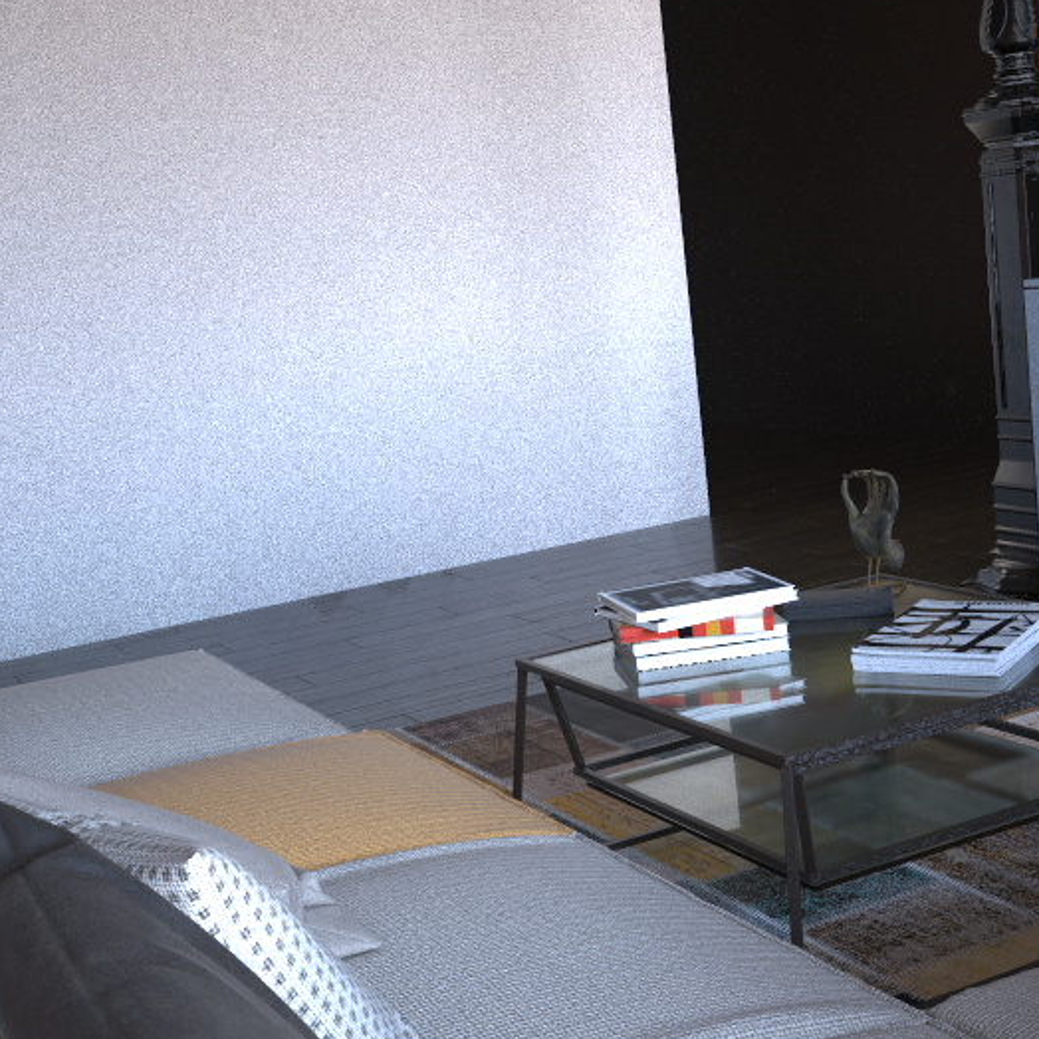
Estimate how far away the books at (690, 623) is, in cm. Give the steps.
Edges: (597, 610), (796, 595)
Physical size ≈ 32.4 cm
Size in the image = √((796 − 597)² + (610 − 595)²) = 200 px
Focal length ≈ 1760 px
Depth = focal length × physical size / size in the image = 1760 × 32.4 / 200 = 285.1 cm
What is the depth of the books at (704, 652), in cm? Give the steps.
Edges: (619, 656), (788, 639)
Physical size ≈ 27.7 cm
Size in the image = √((788 − 619)² + (656 − 639)²) = 170 px
Depth = focal length × physical size / size in the image = 1760 × 27.7 / 170 = 286.8 cm
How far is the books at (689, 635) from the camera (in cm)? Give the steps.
Edges: (615, 640), (787, 628)
Physical size ≈ 28.0 cm
Size in the image = √((787 − 615)² + (640 − 628)²) = 172 px
Depth = focal length × physical size / size in the image = 1760 × 28.0 / 172 = 286.5 cm
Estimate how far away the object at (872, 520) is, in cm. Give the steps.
Edges: (849, 473), (877, 583)
Physical size ≈ 19.9 cm
Size in the image = √((877 − 849)² + (583 − 473)²) = 114 px
Depth = focal length × physical size / size in the image = 1760 × 19.9 / 114 = 307.2 cm
